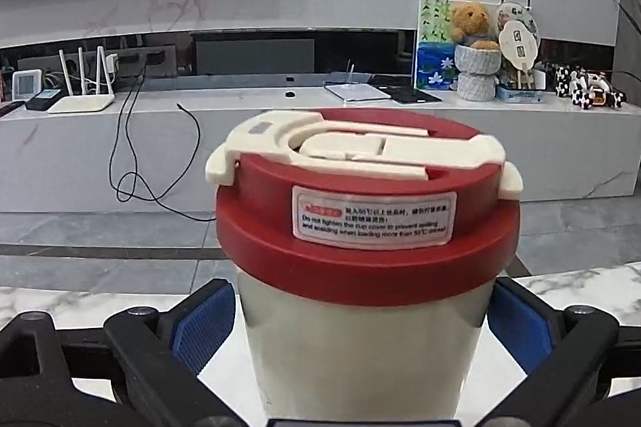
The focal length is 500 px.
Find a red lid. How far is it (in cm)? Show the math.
Position in the image: (260, 211)
Opposite edges: (218, 226), (517, 238)
Size in the image = sqrt((517 - 218)^2 + (238 - 226)^2) = 299 px
Actual size ≈ 7.0 cm
Depth = focal length * actual size / size in the image = 500 * 7.0 / 299 = 11.7 cm
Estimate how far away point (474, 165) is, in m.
0.114
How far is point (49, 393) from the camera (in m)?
0.060
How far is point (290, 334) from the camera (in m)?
0.111
